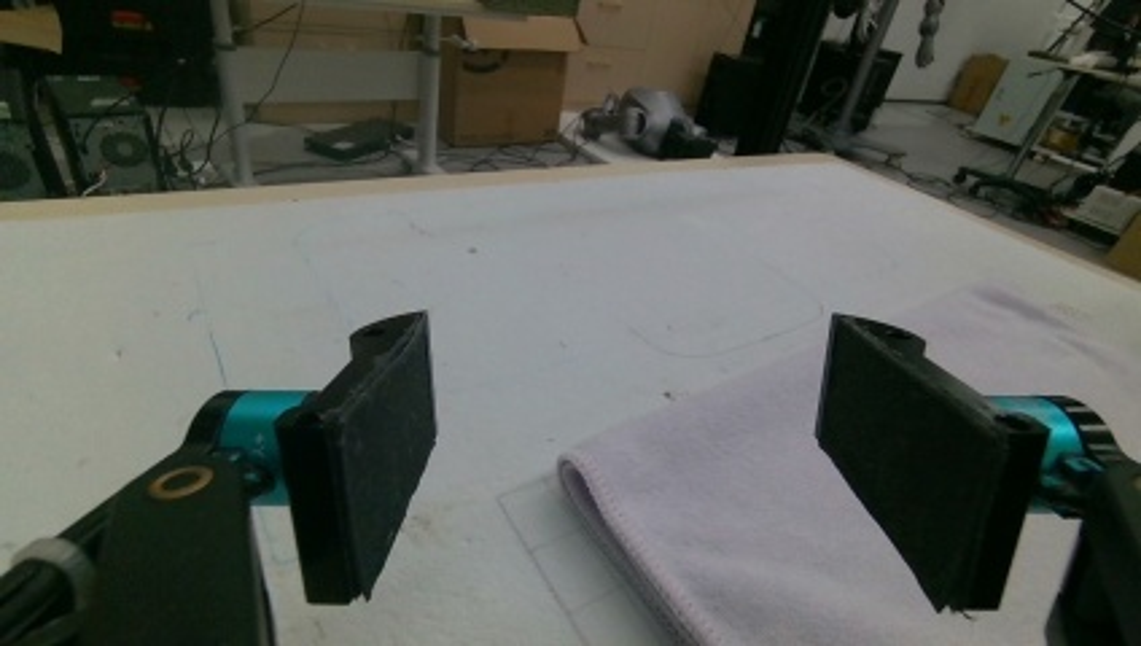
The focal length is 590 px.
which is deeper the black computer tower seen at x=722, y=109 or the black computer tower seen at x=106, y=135 black computer tower seen at x=722, y=109
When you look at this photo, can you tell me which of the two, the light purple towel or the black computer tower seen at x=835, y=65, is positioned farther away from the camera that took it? black computer tower
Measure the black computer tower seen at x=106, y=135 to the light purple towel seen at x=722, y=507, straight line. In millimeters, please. 1608
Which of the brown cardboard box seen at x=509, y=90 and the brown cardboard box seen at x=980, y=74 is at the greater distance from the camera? brown cardboard box seen at x=980, y=74
